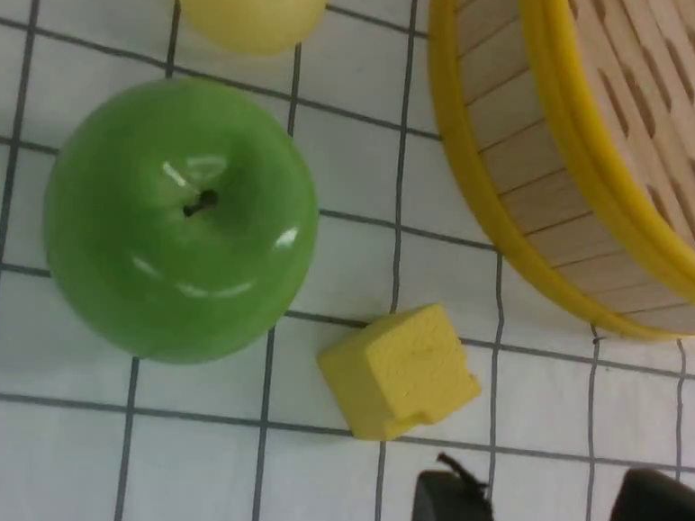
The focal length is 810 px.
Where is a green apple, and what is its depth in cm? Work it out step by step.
Position in the image: (180, 216)
Endpoints: (82, 123), (277, 317)
Apparent span = √((277 - 82)² + (317 - 123)²) = 275 px
Real span ≈ 7.8 cm
Distance = focal length × real span / apparent span = 810 × 7.8 / 275 = 23.0 cm
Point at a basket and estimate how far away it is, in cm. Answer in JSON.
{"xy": [616, 96], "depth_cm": 33.0}
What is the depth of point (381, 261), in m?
0.314
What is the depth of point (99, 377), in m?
0.271
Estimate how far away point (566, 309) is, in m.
0.340
